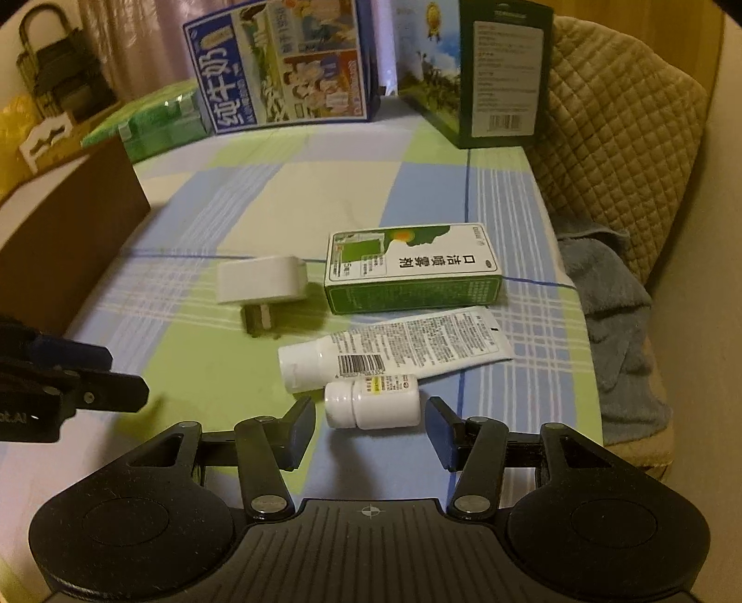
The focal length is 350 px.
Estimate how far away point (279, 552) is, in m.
0.045
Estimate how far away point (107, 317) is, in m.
0.260
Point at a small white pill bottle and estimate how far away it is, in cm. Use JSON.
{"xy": [371, 402], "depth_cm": 16.8}
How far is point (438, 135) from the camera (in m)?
0.414
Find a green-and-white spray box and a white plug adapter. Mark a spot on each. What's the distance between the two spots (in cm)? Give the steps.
Green-and-white spray box: pixel (411, 269), depth ≈ 21.8 cm
White plug adapter: pixel (262, 280), depth ≈ 20.5 cm
Offset in the image plane ≈ 9.3 cm
Depth offset = 21.8 - 20.5 = 1.3 cm
Distance = √(offset in the image plane² + depth offset²) = √(9.3² + 1.3²) = 9.4 cm
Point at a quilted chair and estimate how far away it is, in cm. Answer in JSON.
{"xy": [617, 139], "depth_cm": 43.5}
